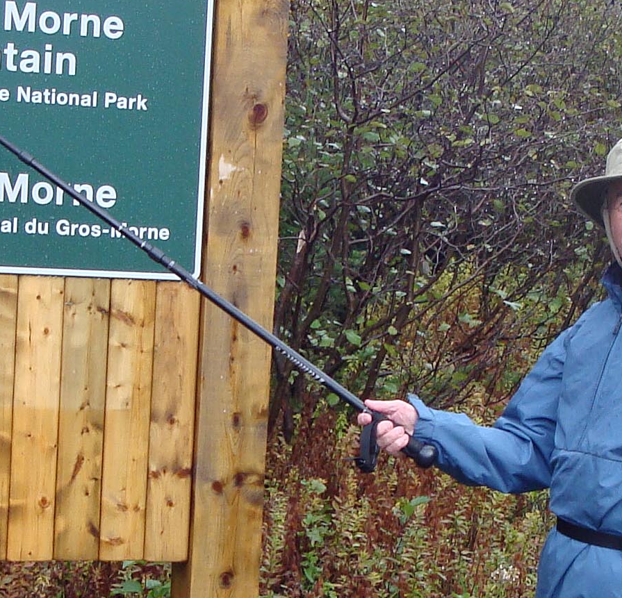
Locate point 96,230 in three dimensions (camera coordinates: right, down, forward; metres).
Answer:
(-0.54, -0.17, 3.52)

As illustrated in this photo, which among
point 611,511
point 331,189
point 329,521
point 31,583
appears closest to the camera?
point 611,511

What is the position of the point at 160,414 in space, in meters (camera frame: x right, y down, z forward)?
(-0.39, 0.30, 3.60)

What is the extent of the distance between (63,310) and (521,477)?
126 centimetres

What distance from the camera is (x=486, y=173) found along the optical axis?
918 cm

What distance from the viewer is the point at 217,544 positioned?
11.9 ft

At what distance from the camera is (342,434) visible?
803cm

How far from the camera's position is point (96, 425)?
3.54 meters

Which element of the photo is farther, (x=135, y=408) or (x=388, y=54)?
(x=388, y=54)

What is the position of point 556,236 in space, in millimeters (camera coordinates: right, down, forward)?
(1882, -471, 11150)

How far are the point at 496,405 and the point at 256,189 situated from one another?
637 centimetres

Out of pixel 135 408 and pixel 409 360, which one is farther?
pixel 409 360

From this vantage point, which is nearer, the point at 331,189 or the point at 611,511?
the point at 611,511

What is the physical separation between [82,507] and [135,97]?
104 cm

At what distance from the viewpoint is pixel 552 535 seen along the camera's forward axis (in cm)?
356

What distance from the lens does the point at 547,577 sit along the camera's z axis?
3.51 meters

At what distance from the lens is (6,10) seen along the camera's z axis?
3.47m

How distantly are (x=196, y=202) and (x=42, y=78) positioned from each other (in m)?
0.49

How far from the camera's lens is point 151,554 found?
3.61m

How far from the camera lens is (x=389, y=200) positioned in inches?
348

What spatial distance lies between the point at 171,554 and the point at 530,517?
4684 mm

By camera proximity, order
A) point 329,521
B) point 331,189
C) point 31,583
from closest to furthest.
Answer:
point 31,583 < point 329,521 < point 331,189

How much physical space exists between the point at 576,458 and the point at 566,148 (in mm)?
7142
